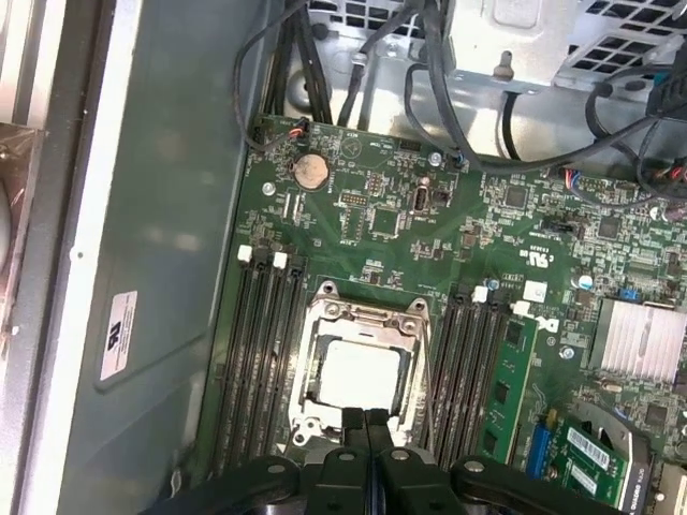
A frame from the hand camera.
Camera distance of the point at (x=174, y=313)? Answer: Approx. 19.7 cm.
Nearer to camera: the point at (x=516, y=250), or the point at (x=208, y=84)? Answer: The point at (x=208, y=84).
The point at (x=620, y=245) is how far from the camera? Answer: Approx. 25.3 cm.
